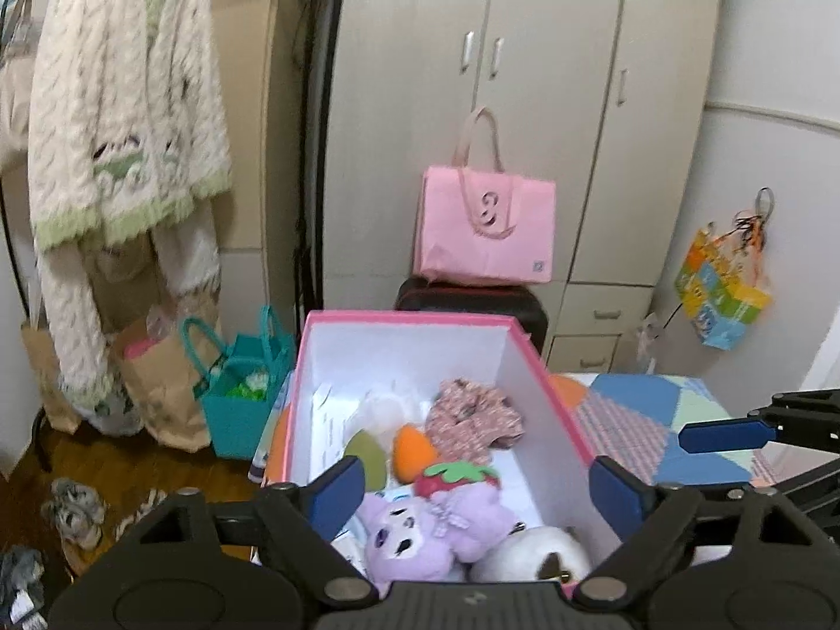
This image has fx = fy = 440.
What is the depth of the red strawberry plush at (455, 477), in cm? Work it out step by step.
Physical size ~ 6.3 cm
Edge pixels: (413, 483), (496, 472)
Size in pixels = sqrt((496 - 413)**2 + (483 - 472)**2) = 84 px
Depth = focal length * physical size / size in pixels = 440 * 6.3 / 84 = 33.0 cm
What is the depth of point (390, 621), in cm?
5.2
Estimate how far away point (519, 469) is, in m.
0.401
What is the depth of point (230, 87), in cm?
79.1
